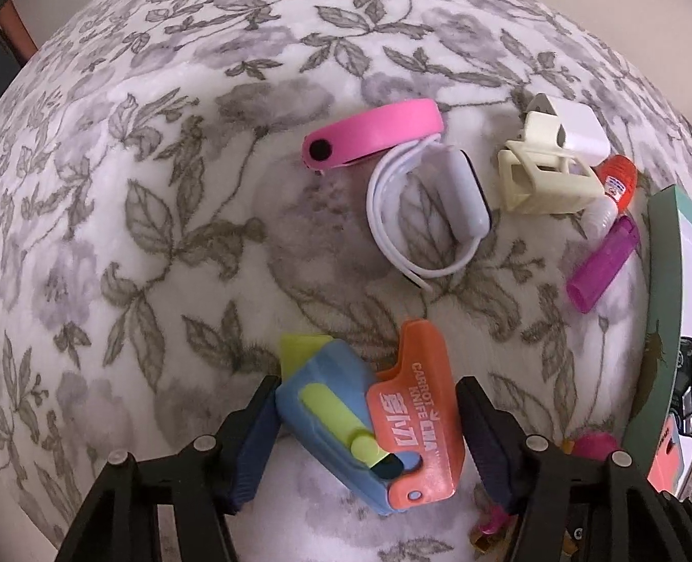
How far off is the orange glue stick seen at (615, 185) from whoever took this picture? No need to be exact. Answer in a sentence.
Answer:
The orange glue stick seen at (615, 185) sits 129 mm from the camera.
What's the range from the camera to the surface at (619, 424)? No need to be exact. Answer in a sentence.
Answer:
The scene depth at the surface at (619, 424) is 116 mm.
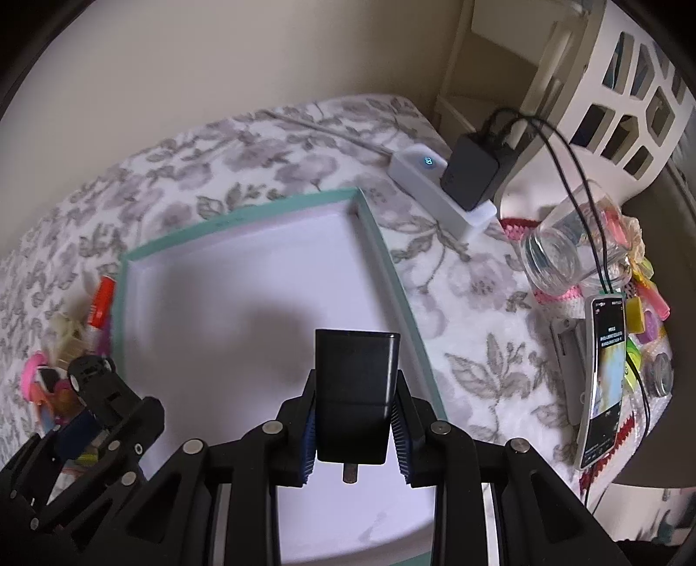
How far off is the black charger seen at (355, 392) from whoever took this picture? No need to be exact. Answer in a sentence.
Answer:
The black charger seen at (355, 392) sits 90 mm from the camera.
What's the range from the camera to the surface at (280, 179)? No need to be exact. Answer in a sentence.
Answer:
The scene depth at the surface at (280, 179) is 252 mm.
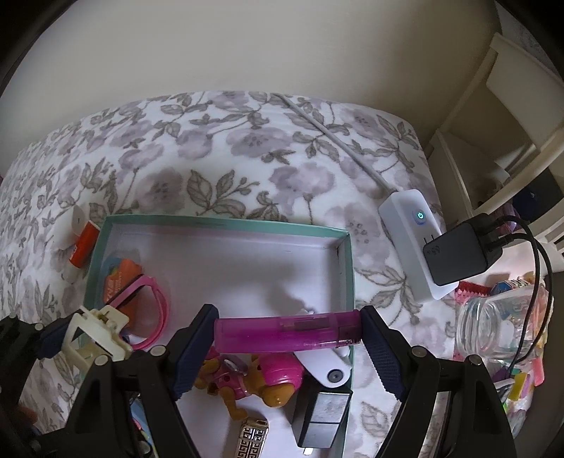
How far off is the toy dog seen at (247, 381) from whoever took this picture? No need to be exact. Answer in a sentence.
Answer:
The toy dog seen at (247, 381) sits 126 mm from the camera.
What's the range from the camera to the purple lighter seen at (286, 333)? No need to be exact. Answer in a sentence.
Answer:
The scene depth at the purple lighter seen at (286, 333) is 103 mm.
